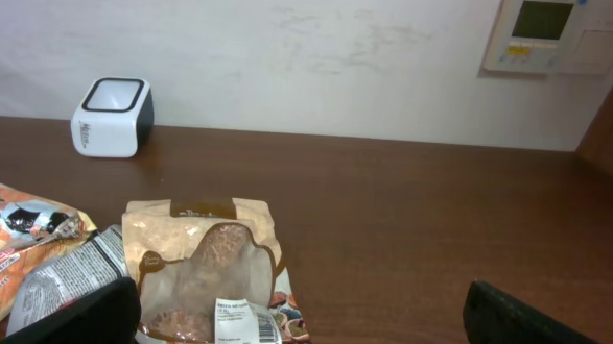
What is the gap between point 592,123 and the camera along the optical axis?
2.116ft

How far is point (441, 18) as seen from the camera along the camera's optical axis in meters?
0.56

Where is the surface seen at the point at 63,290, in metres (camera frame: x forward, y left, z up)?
(0.252, 0.185, -0.090)

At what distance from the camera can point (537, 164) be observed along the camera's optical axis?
0.61 m

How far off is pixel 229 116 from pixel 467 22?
0.44 m

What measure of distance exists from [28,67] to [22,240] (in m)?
0.44

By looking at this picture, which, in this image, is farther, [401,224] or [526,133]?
[526,133]

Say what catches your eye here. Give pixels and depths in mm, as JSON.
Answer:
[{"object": "white barcode label", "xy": [235, 319], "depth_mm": 246}]

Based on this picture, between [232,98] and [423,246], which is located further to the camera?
[232,98]

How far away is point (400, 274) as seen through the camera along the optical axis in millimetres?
338

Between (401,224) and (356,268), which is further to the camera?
(401,224)

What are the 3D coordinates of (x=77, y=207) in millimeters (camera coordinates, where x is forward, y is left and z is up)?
(387, 266, -42)

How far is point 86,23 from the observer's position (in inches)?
21.05

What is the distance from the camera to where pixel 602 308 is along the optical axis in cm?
32.3

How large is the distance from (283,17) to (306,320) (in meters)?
0.46

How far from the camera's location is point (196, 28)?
54.5 centimetres

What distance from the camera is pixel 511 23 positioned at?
0.56 metres

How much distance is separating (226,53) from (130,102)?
0.567 ft
